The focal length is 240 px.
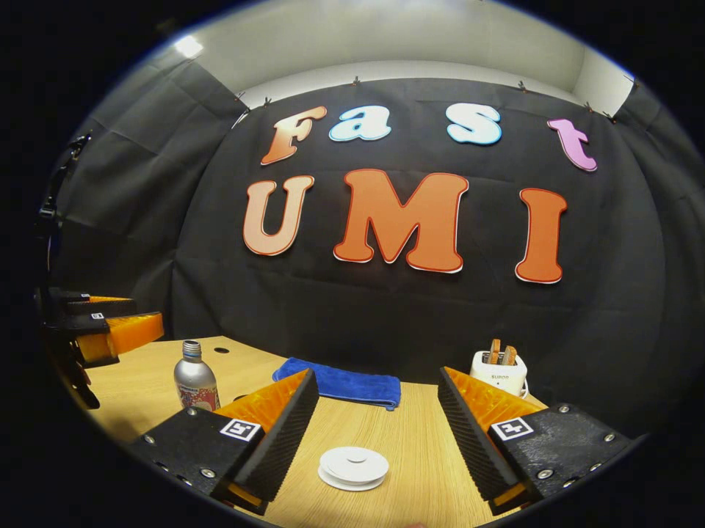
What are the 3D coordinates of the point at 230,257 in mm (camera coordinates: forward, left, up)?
(869, 499, 31)

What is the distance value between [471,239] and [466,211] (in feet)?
0.303

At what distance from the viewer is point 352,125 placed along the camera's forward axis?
0.777 meters

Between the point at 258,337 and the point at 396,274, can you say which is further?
the point at 258,337

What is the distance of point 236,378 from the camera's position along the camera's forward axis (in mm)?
528

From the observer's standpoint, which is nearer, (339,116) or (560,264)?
(560,264)

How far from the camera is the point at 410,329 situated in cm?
63.3

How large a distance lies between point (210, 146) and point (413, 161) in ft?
3.423

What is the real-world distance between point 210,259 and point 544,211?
125.6cm

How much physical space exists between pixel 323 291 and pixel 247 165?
742mm

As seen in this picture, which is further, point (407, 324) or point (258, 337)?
point (258, 337)

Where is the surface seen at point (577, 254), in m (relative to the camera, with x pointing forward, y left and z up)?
(0.445, -0.649, 0.040)

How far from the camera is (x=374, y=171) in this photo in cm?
70.1

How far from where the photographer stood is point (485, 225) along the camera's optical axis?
56.8cm

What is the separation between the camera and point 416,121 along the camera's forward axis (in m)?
0.690

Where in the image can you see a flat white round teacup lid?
(354, 467)

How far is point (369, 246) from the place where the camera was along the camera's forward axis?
686 millimetres

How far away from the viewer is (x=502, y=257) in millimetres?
547
